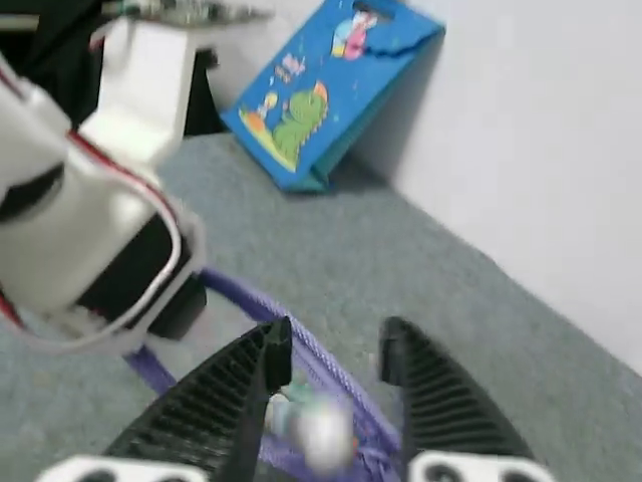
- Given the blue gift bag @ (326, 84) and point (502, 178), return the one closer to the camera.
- point (502, 178)
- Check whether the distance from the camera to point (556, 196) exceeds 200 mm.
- yes
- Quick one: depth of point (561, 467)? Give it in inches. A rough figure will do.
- 13 in
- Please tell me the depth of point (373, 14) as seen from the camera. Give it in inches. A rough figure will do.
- 23 in
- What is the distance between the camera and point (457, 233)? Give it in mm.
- 559 mm
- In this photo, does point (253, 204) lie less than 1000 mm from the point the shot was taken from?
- yes
